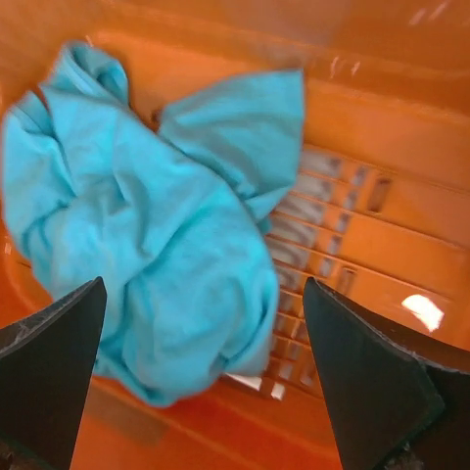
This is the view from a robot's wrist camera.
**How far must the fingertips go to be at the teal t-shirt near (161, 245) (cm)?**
9.4

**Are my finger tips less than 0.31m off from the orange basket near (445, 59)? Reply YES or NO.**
YES

